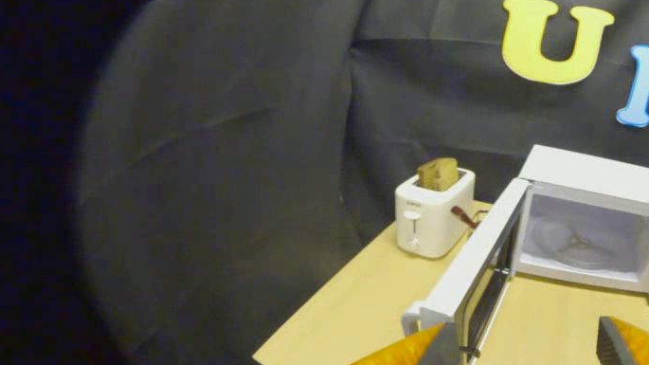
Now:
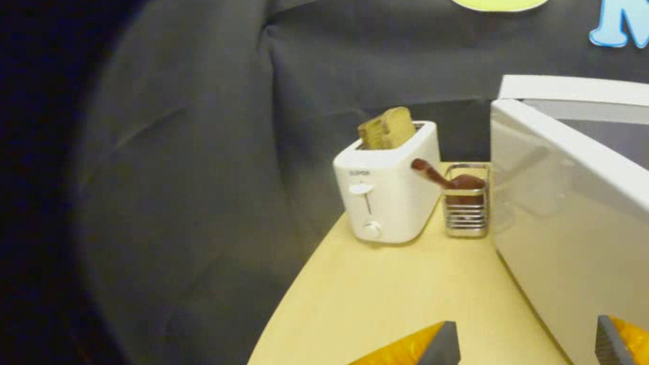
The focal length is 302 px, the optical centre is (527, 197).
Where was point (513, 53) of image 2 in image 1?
[551, 121]
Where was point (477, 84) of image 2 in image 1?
[515, 143]
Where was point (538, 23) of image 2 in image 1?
[576, 96]
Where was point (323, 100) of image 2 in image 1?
[389, 128]
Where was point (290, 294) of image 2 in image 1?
[340, 276]
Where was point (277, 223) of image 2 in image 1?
[328, 217]
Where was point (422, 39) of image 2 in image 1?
[479, 96]
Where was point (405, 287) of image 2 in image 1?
[426, 289]
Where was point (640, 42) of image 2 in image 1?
out of view
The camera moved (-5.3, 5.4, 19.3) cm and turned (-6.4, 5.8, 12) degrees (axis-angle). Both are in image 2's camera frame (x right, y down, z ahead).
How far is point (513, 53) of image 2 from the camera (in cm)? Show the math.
In image 1: (551, 121)
Lens distortion: too large to triangulate
Depth by eye ~ 75.2 cm
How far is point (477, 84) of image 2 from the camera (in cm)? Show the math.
In image 1: (515, 143)
Lens distortion: too large to triangulate
Depth by eye ~ 77.8 cm
